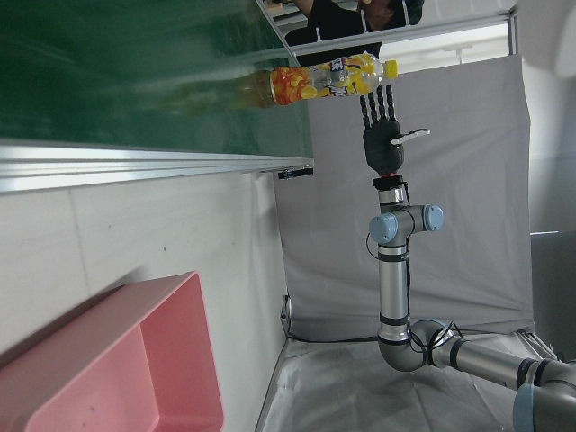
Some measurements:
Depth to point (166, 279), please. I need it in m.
0.558 metres
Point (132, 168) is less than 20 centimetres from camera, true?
No
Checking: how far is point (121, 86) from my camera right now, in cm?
24.4 centimetres
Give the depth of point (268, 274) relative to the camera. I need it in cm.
140.9 centimetres
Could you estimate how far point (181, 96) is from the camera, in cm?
33.4 centimetres
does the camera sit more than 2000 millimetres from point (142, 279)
No
